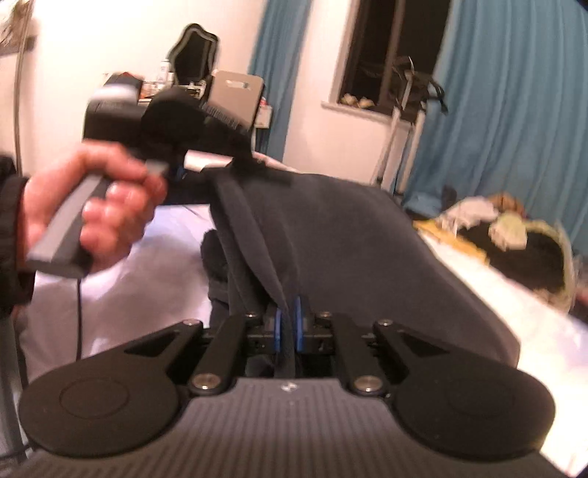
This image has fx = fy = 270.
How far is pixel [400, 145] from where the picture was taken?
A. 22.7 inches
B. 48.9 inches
B.
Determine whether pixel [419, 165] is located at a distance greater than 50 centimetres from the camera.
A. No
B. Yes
B.
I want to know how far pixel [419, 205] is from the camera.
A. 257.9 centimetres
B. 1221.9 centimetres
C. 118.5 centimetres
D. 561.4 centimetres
C.
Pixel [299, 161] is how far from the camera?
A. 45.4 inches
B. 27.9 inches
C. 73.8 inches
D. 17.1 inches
C.
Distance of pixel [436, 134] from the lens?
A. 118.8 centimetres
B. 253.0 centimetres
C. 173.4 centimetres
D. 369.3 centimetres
A.
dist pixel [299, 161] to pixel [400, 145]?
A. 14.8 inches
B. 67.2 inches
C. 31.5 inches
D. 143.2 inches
C.
